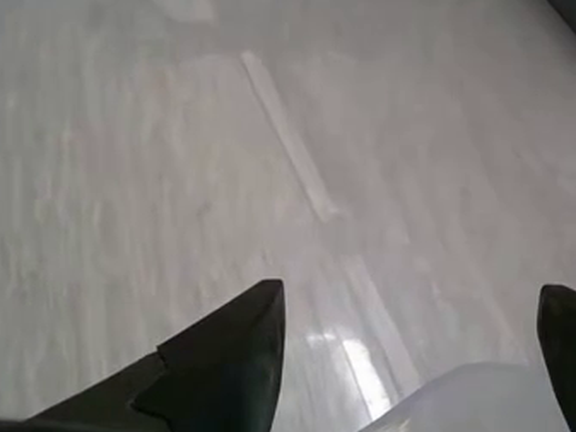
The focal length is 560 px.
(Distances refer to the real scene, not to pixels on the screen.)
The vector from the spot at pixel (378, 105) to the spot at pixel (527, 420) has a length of 15.5 centimeters.
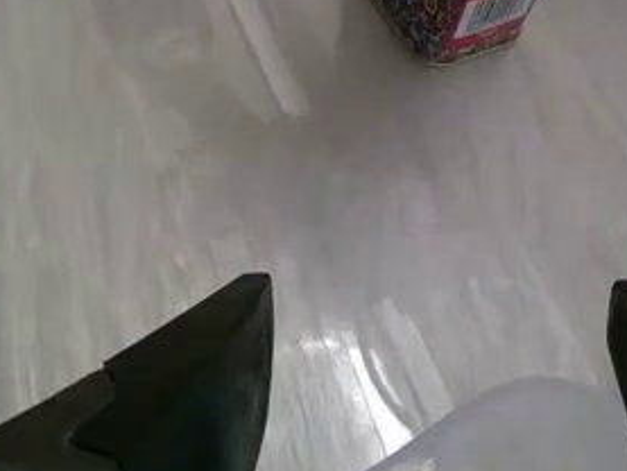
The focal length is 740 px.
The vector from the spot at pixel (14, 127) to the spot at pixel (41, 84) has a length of 1.8 centimeters.
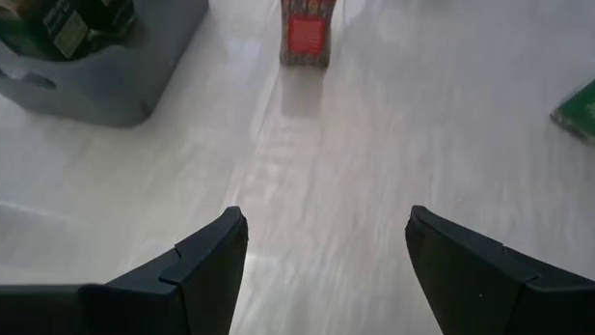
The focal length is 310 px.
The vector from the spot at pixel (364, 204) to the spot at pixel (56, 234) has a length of 23.7 centimeters.
